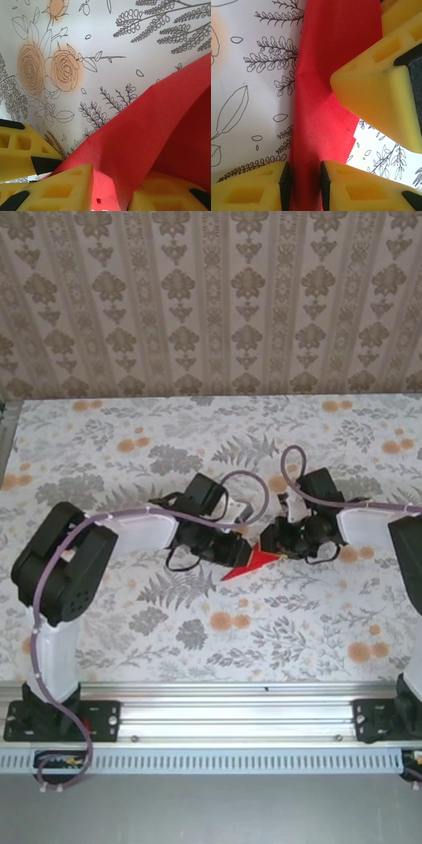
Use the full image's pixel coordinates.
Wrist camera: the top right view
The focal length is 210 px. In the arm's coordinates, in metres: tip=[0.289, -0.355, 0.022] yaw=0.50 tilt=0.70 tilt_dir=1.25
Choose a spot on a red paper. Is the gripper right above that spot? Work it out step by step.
Red paper: at (337, 31)
Spot straight below the gripper: (304, 169)
Offset right in the picture ≈ 0.017 m
Offset up in the picture ≈ 0.062 m
Picture right, in the arm's axes = (cos(yaw), sin(yaw)) = (cos(0.50), sin(0.50)) = (0.878, 0.479)
Picture up, in the arm's axes = (-sin(yaw), cos(yaw)) = (-0.479, 0.878)
Move = offset right * picture right + offset up * picture up = 0.017 * (0.878, 0.479) + 0.062 * (-0.479, 0.878) = (-0.015, 0.063) m
Target = tip + move = (0.289, -0.355) + (-0.015, 0.063) = (0.274, -0.292) m
Distance to move = sqrt((-0.015)^2 + 0.063^2) = 0.065 m
Lined up (within 0.02 m)? 0.065 >= 0.02, so no
